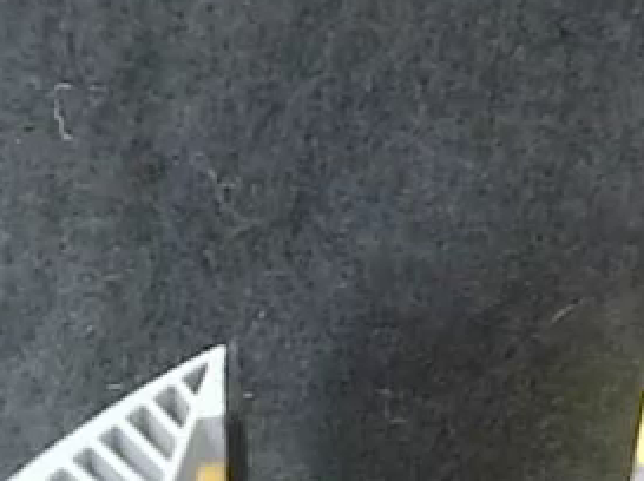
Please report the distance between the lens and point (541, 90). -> Approx. 13.8 centimeters.
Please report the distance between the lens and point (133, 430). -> Approx. 10.5 centimeters.
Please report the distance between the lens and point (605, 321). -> Approx. 13.8 centimeters.
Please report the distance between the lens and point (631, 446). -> Approx. 13.7 centimeters.
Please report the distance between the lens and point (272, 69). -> Approx. 14.1 centimeters.
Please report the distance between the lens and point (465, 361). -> Approx. 14.0 centimeters.
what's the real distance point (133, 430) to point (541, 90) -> Approx. 6.8 centimeters.
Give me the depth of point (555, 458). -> Approx. 13.9 centimeters.
